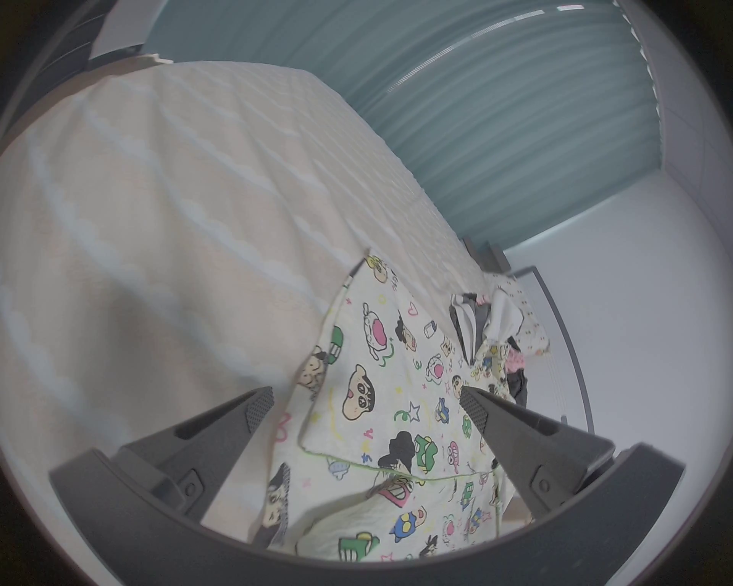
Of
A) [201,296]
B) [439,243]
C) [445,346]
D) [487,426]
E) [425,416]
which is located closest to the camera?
[487,426]

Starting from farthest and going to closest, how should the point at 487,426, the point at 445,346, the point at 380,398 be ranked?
the point at 445,346
the point at 380,398
the point at 487,426

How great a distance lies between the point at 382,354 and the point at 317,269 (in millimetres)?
112

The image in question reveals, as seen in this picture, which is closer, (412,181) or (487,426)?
(487,426)

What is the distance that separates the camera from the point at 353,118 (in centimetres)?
62.9

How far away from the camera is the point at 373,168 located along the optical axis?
0.484 meters

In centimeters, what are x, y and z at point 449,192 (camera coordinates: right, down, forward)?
(59.4, -71.7, 125.2)

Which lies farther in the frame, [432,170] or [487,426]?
[432,170]

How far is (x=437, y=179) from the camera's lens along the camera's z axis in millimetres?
1184

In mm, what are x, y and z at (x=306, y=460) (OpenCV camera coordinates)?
(-40, 112, 104)

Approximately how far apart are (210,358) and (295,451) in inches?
3.11

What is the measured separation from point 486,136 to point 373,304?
137.5 centimetres

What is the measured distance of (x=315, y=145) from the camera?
302 millimetres

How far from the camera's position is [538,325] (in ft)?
3.597

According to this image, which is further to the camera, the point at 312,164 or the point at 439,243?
the point at 439,243

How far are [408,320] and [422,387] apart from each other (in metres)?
0.093

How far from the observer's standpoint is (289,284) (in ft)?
0.528

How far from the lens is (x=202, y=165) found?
130mm

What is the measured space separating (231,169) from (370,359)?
240mm

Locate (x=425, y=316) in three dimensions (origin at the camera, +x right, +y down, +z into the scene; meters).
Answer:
(0.094, 0.037, 0.307)

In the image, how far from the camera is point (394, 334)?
0.235 m

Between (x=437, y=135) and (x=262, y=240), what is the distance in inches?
51.01

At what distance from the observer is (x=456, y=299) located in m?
0.508
